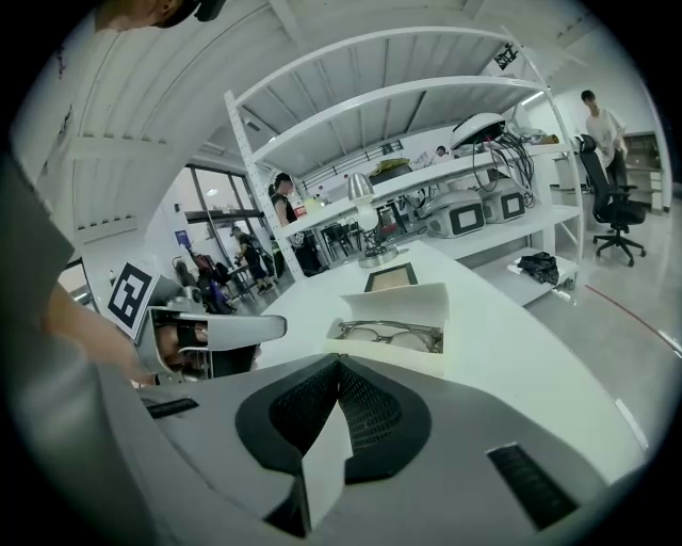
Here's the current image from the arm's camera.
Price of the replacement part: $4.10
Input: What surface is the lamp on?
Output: The lamp is on a white tabletop.
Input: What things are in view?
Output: There are glasses in a box, a small lamp, white shelves, grey devices with black-and-white markers, cables, an office chair and several people.
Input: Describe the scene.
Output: A gripper with dark, textured fingers is over a white table, facing a pair of glasses in an open pale box. Behind it are a silver lamp and white metal shelves holding grey devices and cables. Several people are in the bright room beyond.
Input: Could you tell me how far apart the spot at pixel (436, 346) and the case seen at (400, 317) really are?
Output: 0.07 metres.
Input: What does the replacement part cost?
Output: The replacement part costs $4.10.
